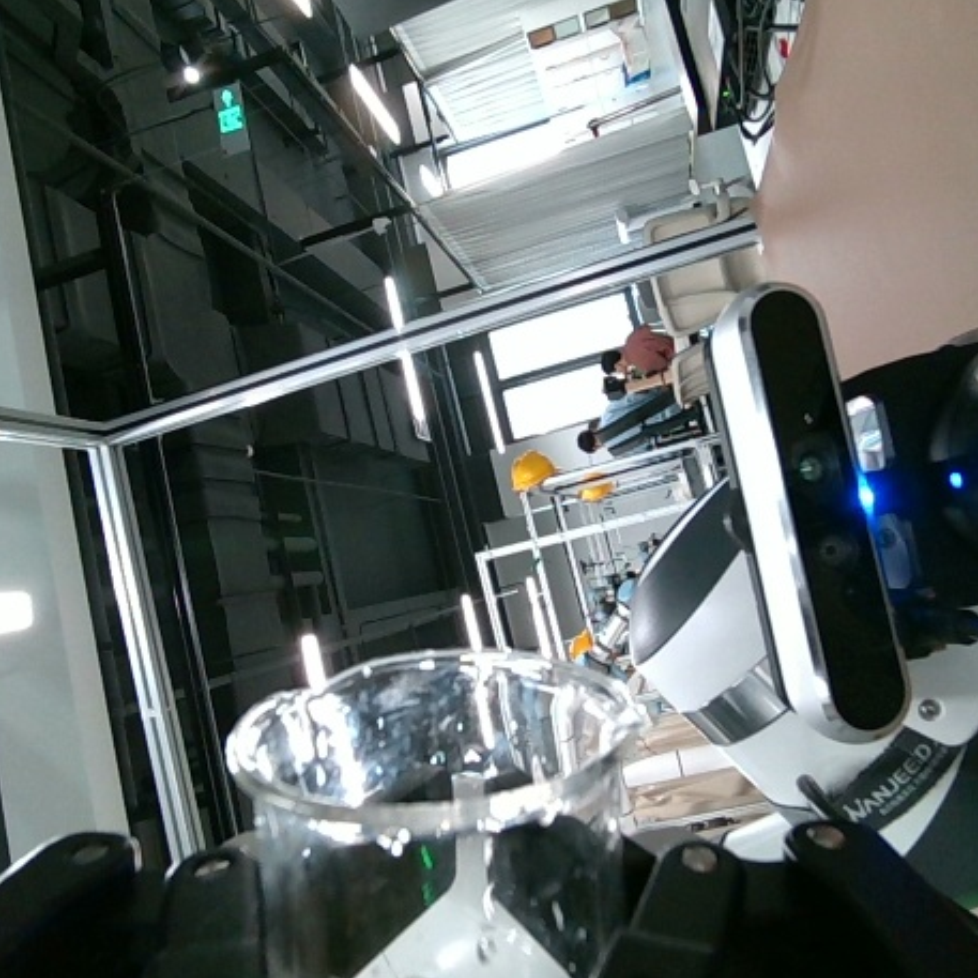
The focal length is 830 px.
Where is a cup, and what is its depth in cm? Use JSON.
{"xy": [446, 762], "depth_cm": 13.0}
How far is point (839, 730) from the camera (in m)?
0.17
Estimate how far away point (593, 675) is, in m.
0.13
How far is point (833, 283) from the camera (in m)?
0.91
